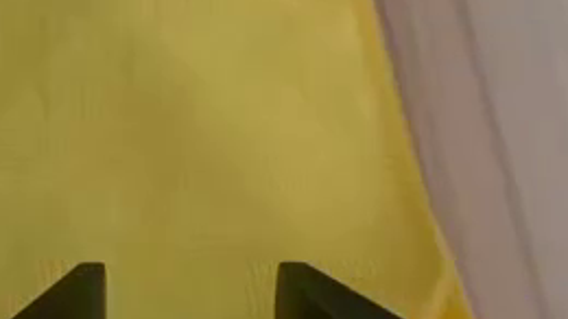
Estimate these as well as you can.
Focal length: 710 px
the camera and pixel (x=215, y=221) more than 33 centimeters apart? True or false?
false
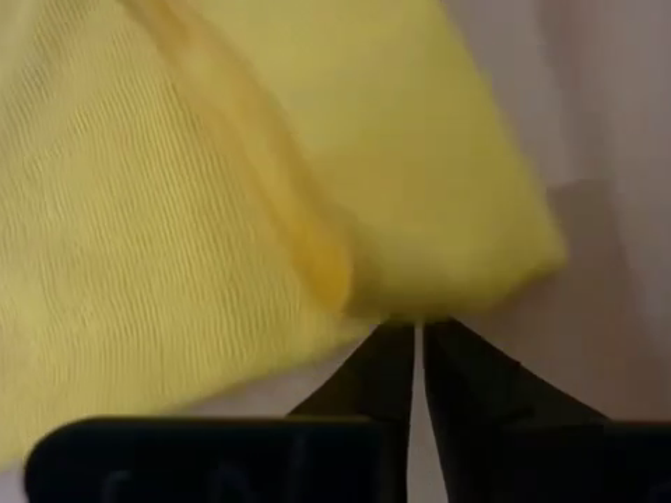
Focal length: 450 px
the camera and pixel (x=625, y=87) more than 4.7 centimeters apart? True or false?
true
